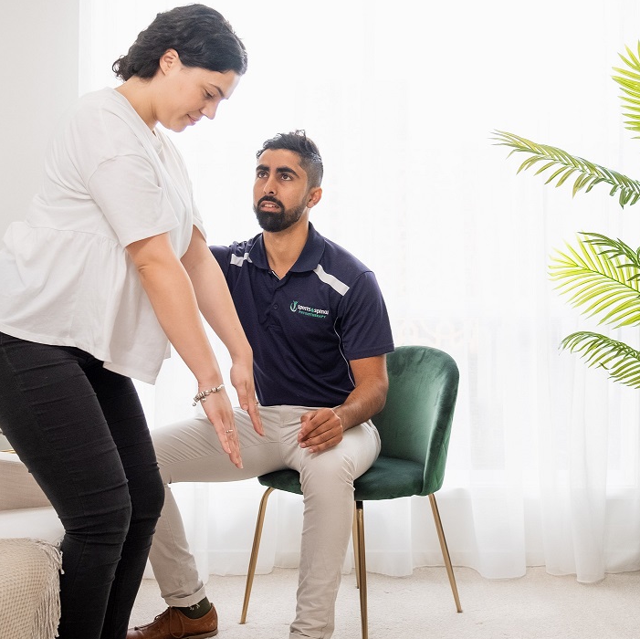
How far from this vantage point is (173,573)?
236 cm

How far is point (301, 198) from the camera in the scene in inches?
99.9

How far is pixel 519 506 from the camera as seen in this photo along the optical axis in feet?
9.92

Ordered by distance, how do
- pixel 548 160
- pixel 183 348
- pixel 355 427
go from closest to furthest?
1. pixel 183 348
2. pixel 355 427
3. pixel 548 160

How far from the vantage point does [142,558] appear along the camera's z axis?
185 cm

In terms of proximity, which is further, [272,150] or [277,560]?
[277,560]

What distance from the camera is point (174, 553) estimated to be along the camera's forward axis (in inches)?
92.3

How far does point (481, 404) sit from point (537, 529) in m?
0.51

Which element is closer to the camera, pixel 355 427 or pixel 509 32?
pixel 355 427

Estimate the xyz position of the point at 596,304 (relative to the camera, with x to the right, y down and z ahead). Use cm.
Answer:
(87, -5, 272)

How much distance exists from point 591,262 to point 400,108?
0.86m

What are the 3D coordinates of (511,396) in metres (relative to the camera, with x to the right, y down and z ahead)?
(0.68, 0.27, 3.05)

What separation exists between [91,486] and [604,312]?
2.06 m

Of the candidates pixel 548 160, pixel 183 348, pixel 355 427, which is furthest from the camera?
pixel 548 160

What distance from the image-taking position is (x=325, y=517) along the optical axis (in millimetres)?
2157

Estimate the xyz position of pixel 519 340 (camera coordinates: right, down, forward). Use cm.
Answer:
(70, 8, 304)

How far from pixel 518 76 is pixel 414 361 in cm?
111

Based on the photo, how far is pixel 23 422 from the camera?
5.20ft

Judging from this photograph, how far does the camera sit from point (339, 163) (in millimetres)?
3044

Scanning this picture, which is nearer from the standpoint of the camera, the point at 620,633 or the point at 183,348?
the point at 183,348

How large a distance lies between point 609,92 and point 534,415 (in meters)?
1.16

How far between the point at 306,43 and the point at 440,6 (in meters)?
0.49

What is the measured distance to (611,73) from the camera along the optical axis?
3006 mm
